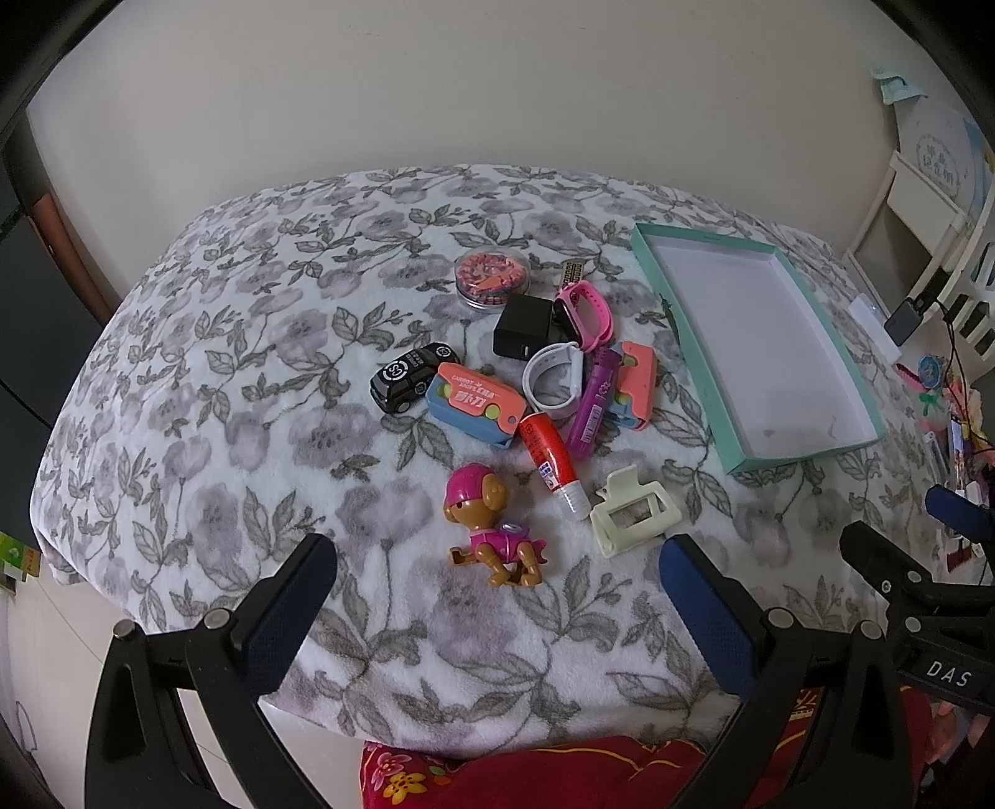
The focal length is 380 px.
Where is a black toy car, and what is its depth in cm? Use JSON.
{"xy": [402, 380], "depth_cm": 26.7}
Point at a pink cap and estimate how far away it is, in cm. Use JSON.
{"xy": [464, 487], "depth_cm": 21.9}
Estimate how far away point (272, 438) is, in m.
0.27
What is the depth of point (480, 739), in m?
0.17
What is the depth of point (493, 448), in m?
0.27
